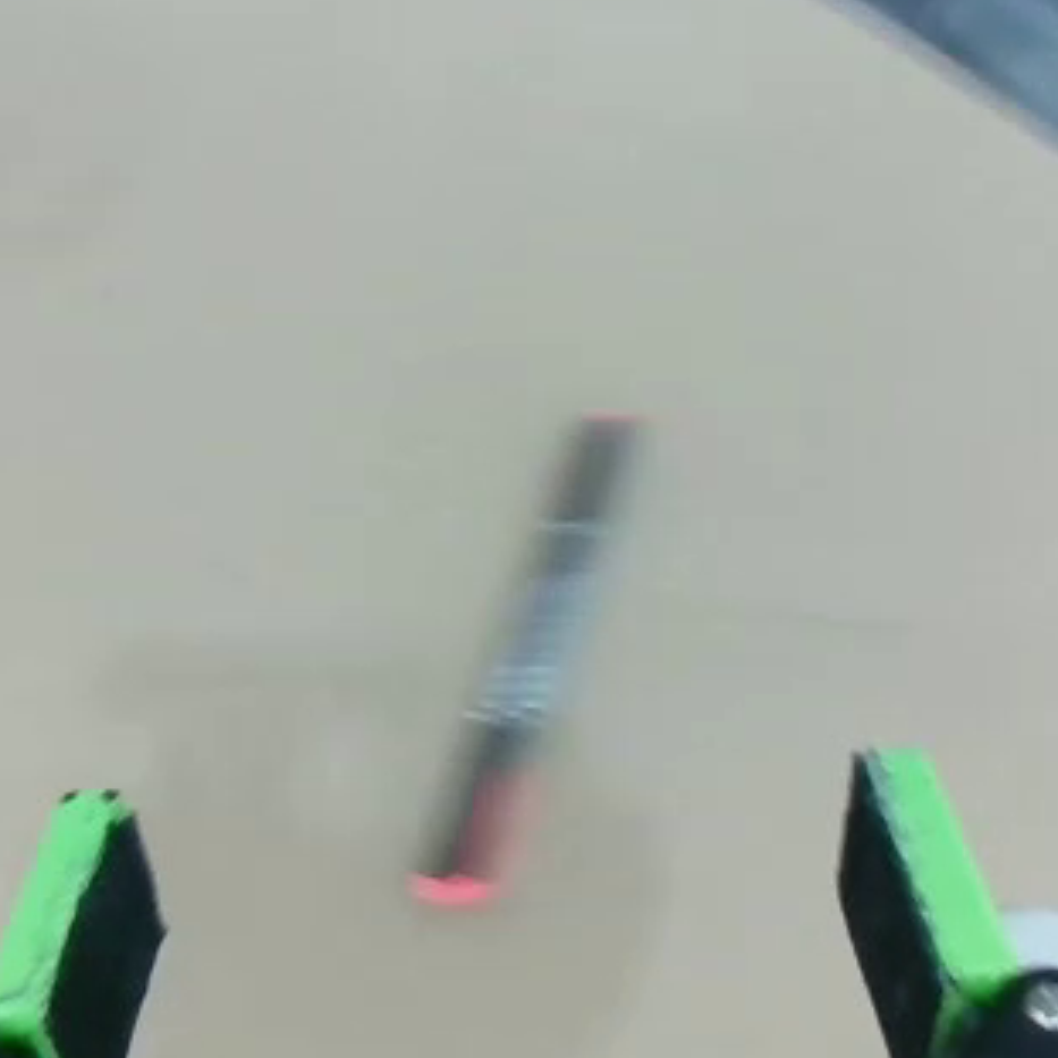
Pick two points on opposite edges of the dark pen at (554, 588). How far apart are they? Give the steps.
Real size ≈ 13.4 cm
Edges: (447, 900), (614, 418)
Apparent size = √((614 − 447)² + (900 − 418)²) = 510 px
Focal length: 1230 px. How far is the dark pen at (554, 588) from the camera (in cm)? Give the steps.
Distance = focal length × real size ÷ apparent size = 1230 × 13.4 ÷ 510 = 32.3 cm
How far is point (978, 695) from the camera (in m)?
0.342
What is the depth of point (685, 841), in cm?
31.6
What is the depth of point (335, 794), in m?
0.299
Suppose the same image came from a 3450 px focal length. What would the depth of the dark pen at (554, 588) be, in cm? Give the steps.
Distance = focal length × real size ÷ apparent size = 3450 × 13.4 ÷ 510 = 90.6 cm
